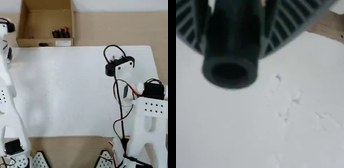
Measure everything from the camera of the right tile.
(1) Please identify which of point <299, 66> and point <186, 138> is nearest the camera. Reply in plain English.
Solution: Depth-wise, of point <299, 66> and point <186, 138>, the nearer is point <299, 66>.
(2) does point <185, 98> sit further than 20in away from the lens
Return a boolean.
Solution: False
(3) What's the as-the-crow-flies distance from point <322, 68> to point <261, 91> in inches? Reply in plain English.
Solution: A string stretched from point <322, 68> to point <261, 91> would measure 3.4in.
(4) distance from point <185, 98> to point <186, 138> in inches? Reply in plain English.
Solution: Point <185, 98> and point <186, 138> are 2.6in apart.
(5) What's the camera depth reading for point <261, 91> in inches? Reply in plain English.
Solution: Point <261, 91> sits 8.6in from the camera.
